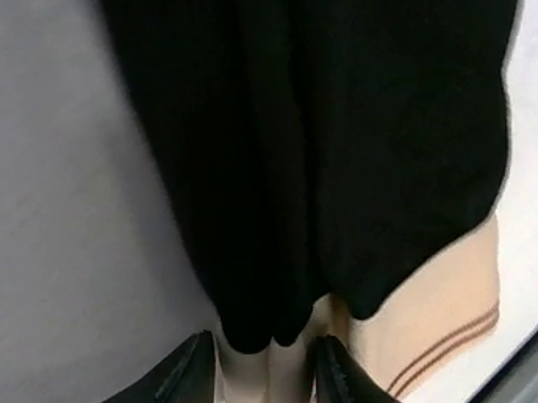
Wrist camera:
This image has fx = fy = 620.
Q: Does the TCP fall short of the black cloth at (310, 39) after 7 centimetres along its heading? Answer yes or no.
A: no
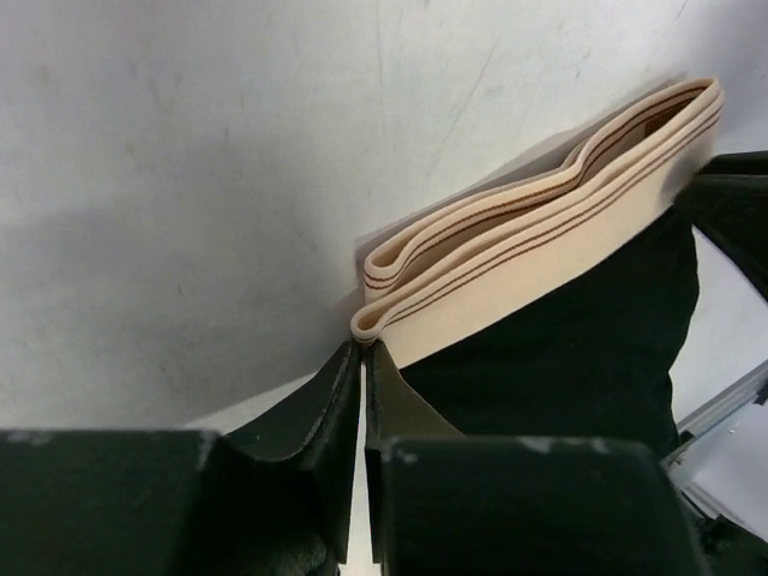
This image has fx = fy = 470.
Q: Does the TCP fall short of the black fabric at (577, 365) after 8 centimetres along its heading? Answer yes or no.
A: no
